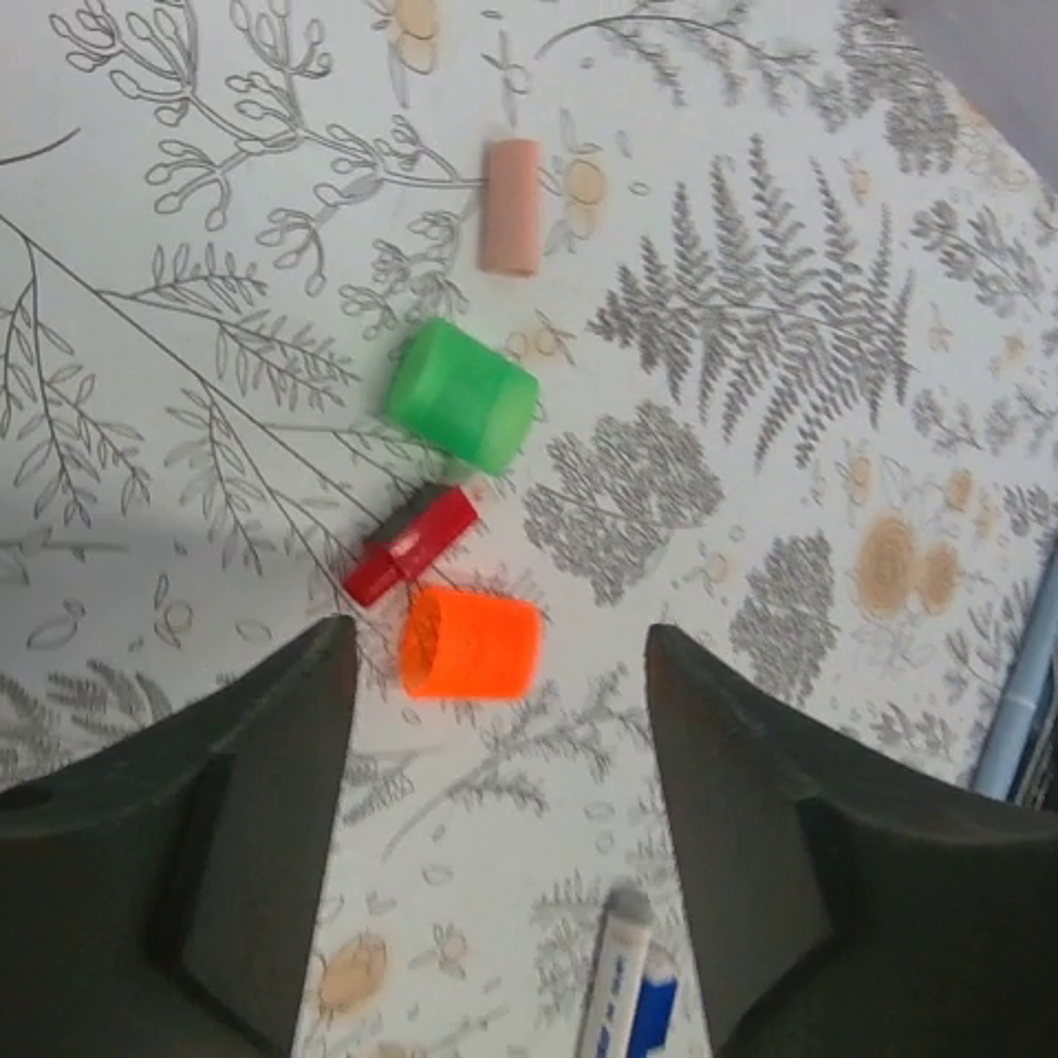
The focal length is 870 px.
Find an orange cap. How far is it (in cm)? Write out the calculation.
Position in the image: (472, 644)
Opposite edges: (404, 642), (541, 642)
Apparent span = 541 − 404 = 137 px
Physical span ≈ 3.4 cm
Depth = focal length × physical span / apparent span = 870 × 3.4 / 137 = 21.6 cm
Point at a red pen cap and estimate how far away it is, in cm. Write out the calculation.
Position in the image: (408, 541)
Opposite edges: (351, 596), (462, 492)
Apparent span = √((462 − 351)² + (596 − 492)²) = 152 px
Physical span ≈ 3.5 cm
Depth = focal length × physical span / apparent span = 870 × 3.5 / 152 = 20.0 cm
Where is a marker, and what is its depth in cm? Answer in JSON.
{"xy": [624, 942], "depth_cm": 25.7}
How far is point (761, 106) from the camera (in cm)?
26.0
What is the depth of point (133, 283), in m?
0.165
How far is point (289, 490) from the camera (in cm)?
18.9
